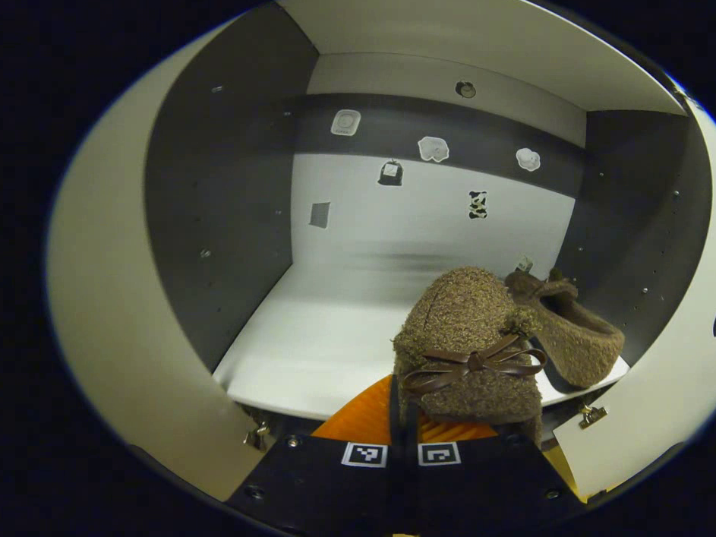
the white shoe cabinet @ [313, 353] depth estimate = 24.2 cm
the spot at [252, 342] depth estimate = 24.2 cm
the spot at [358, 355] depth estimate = 24.2 cm
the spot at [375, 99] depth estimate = 26.9 cm
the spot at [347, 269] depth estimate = 40.9 cm
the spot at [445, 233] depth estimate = 35.6 cm
